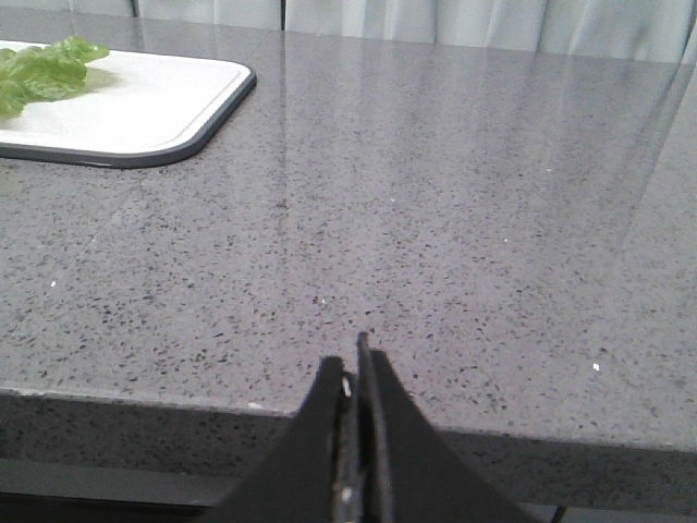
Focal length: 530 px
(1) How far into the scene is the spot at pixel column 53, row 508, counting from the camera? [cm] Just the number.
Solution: 19.9
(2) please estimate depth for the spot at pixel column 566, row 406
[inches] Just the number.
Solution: 7.6
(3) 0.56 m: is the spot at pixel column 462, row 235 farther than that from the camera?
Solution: Nope.
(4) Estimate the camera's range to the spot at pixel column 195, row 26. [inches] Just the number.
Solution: 27.6
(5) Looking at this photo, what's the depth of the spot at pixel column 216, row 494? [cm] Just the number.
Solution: 19.5
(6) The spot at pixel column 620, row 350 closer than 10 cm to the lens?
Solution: Nope.
